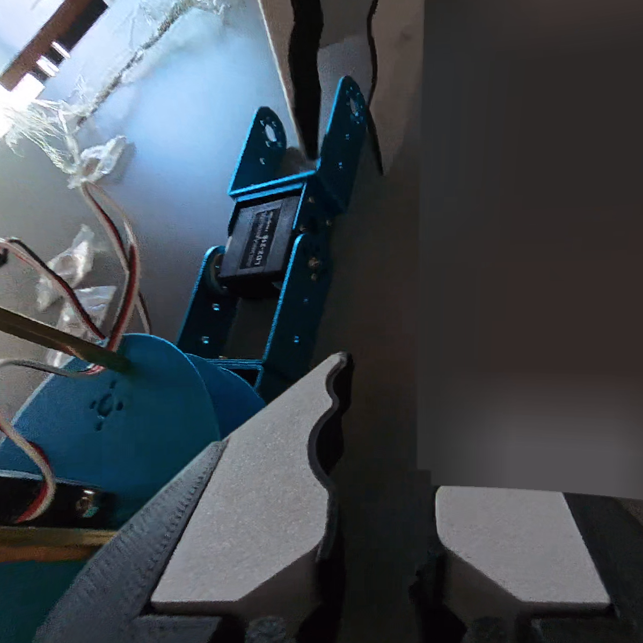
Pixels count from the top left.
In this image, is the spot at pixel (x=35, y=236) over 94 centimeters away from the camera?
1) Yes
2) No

2

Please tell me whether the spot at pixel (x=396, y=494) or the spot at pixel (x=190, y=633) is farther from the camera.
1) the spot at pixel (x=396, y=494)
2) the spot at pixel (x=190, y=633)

1

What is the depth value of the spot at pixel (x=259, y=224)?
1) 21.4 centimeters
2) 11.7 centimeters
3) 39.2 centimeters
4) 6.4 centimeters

1

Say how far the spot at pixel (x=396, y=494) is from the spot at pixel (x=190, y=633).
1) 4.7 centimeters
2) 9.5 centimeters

2

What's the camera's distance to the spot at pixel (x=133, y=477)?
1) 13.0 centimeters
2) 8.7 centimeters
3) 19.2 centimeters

1

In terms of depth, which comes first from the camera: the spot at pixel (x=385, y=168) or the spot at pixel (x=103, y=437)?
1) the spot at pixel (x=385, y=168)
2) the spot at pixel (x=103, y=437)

2

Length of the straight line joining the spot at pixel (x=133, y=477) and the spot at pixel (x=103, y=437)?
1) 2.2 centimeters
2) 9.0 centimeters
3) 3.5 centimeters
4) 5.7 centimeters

1

